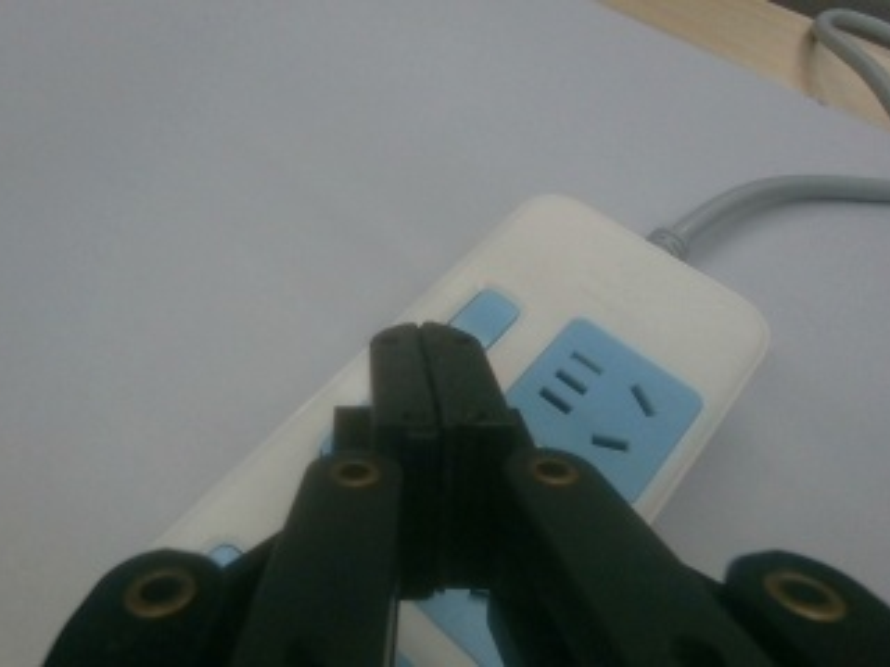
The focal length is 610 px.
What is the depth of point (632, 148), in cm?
21.8
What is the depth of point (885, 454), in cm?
15.8
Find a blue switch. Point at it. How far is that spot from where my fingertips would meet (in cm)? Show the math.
Where the fingertips would meet: at (413, 379), depth: about 11.2 cm
Blue switch: at (482, 312), depth: about 14.7 cm
Forward = object depth - fingertip depth = 14.7 - 11.2 = 3.5 cm
Right of the fingertips: about 2.0 cm
Down from the fingertips: about -1.4 cm
Distance = sqrt(forward^2 + right^2 + down^2) = sqrt(3.5^2 + 2.0^2 + (-1.4)^2) = 4.3 cm
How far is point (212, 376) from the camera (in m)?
0.170
